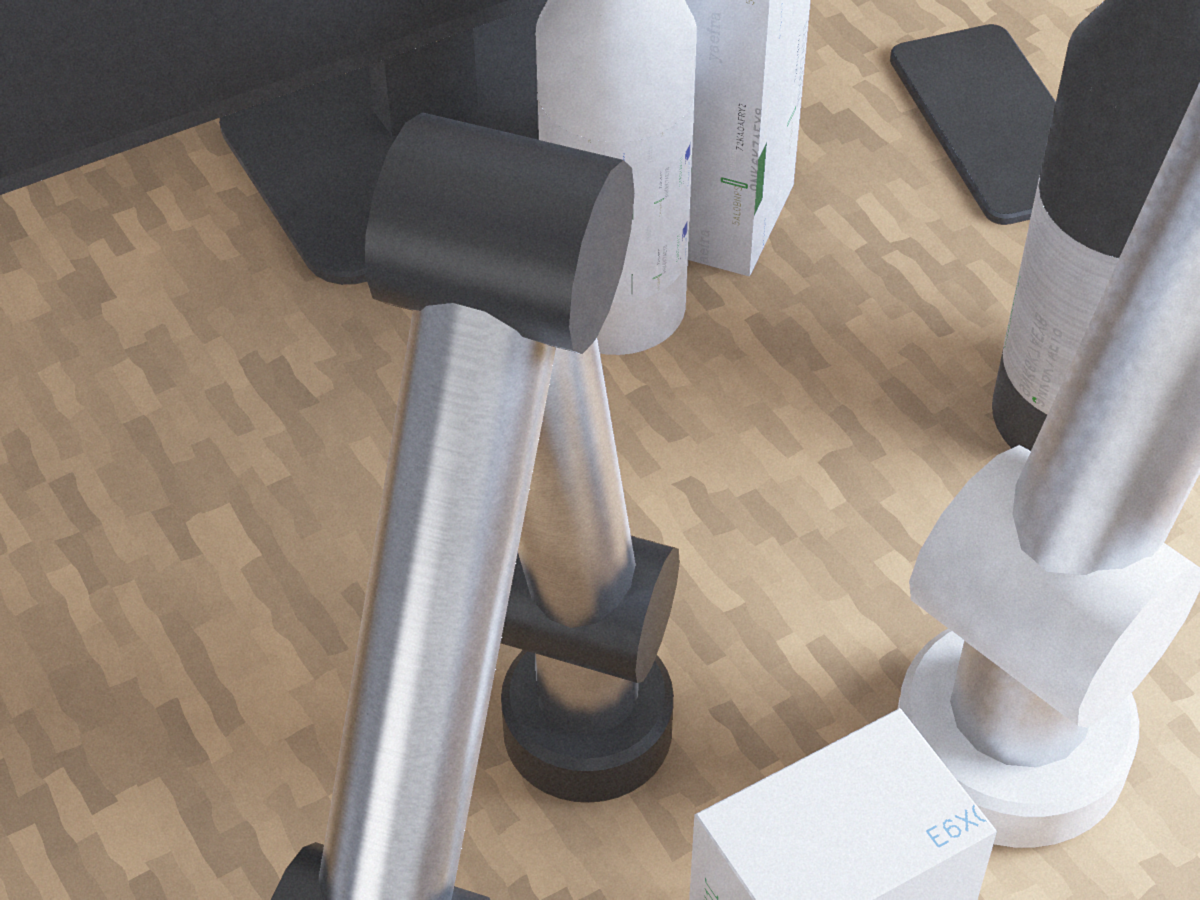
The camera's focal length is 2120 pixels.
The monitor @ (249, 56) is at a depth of forty-four inches.
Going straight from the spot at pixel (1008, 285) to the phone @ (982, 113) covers five inches.
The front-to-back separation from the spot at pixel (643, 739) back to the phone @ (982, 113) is twelve inches.
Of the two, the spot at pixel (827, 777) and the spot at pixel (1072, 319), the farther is the spot at pixel (1072, 319).
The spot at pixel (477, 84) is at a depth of forty-nine inches.
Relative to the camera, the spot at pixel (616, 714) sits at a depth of thirty-six inches.
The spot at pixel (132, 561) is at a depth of forty-one inches.
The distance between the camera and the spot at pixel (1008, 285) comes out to forty-five inches.
